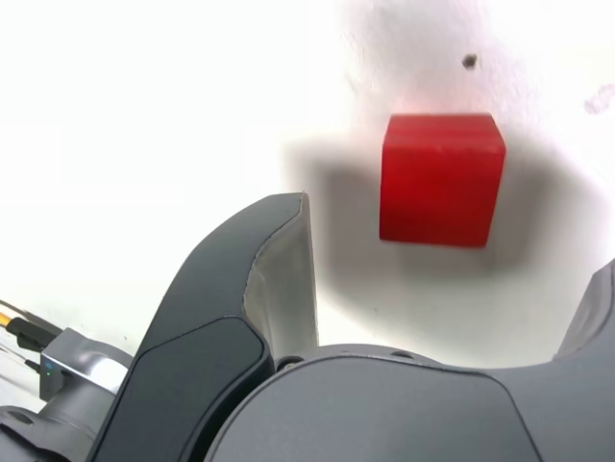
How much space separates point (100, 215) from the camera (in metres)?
0.244

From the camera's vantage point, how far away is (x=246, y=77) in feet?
0.562

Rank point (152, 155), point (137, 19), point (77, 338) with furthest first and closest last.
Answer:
point (77, 338), point (152, 155), point (137, 19)

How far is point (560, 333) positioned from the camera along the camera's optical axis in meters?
0.198

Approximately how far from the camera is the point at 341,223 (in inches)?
7.83

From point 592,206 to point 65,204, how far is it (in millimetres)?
296

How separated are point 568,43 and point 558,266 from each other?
0.099 meters

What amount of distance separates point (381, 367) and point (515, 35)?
0.452 feet

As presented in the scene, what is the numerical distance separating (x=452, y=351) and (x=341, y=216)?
0.361 ft

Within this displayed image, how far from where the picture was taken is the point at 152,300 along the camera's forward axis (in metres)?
0.277

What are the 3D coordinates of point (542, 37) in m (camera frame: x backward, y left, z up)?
(-0.135, -0.086, 0.070)

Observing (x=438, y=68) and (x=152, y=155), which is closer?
(x=438, y=68)

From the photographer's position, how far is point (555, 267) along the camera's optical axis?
17.9 centimetres

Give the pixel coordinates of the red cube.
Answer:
[442,180]

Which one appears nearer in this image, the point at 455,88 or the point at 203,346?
the point at 203,346

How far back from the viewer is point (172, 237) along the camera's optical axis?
0.238m

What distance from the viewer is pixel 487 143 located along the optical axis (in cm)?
12.1

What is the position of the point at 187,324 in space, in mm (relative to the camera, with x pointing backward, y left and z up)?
(-75, 23, -19)
